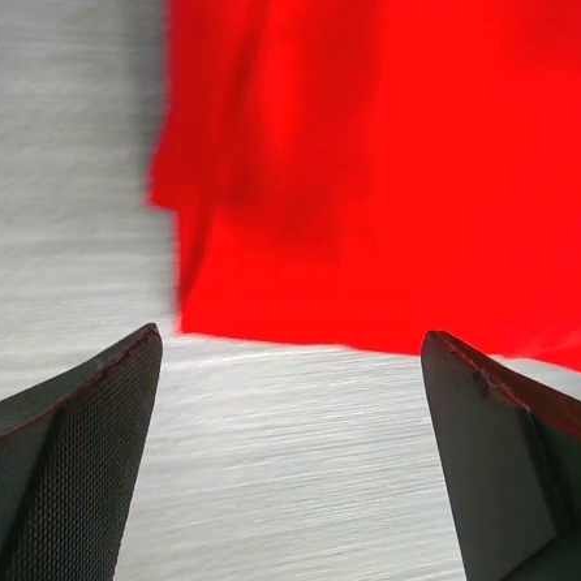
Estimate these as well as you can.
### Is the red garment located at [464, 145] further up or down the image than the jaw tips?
Up.

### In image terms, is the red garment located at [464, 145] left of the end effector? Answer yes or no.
No.

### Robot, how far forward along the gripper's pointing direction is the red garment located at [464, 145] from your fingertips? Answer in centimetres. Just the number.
6.6

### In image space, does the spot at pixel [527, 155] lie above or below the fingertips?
Above.

